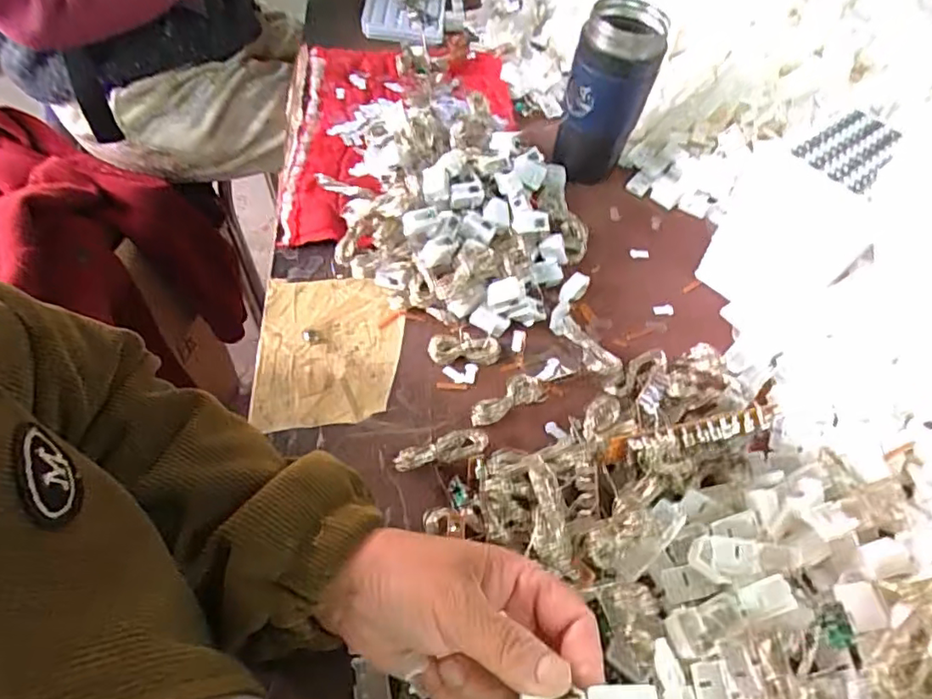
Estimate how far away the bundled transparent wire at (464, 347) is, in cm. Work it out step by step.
Opposite edges: (427, 349), (501, 348)
True size: about 5.6 cm
Size in pixels = sqrt((501 - 427)^2 + (349 - 348)^2) = 74 px
Focal length: about 580 px
Depth = focal length * true size / size in pixels = 580 * 5.6 / 74 = 43.9 cm
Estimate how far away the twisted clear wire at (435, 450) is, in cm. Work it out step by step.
Opposite edges: (392, 462), (488, 437)
True size: about 6.6 cm
Size in pixels = sqrt((488 - 392)^2 + (462 - 437)^2) = 99 px
Depth = focal length * true size / size in pixels = 580 * 6.6 / 99 = 38.7 cm
